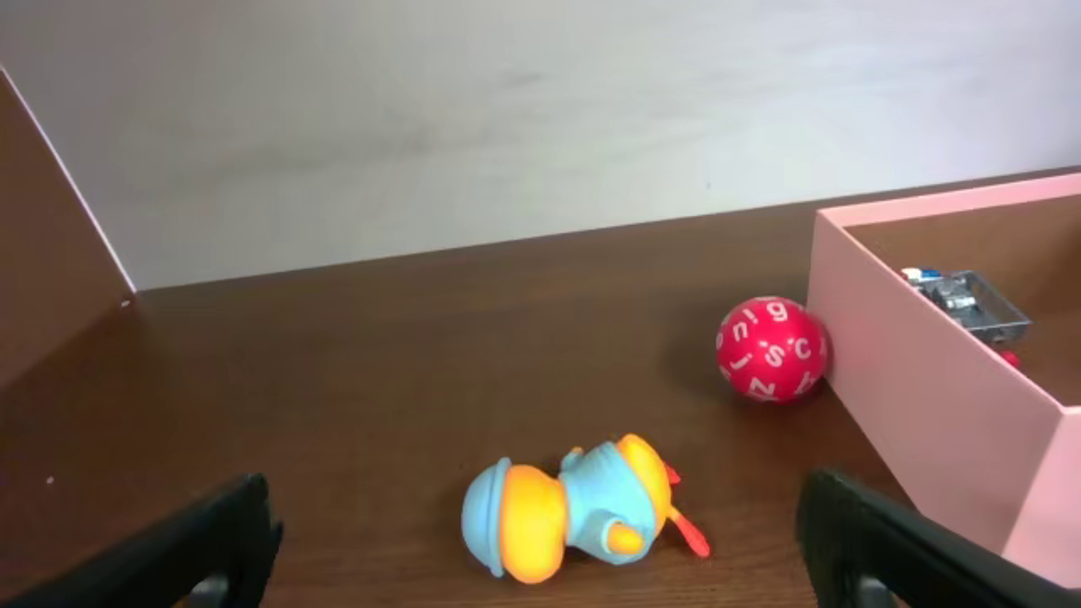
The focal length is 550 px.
Question: Does a push to the right in the image carry the red numbered ball seen at (771, 336) toward or away from the duck toy seen at (598, 509)?
Answer: away from

Question: If x-coordinates increased from the right edge toward the left edge, would the red numbered ball seen at (771, 336) have a higher x-coordinate than the duck toy seen at (598, 509)?
Answer: no

Question: If objects in the photo were listed from top to bottom, which of the red numbered ball seen at (771, 336) or the duck toy seen at (598, 509) would come later?
Answer: the duck toy

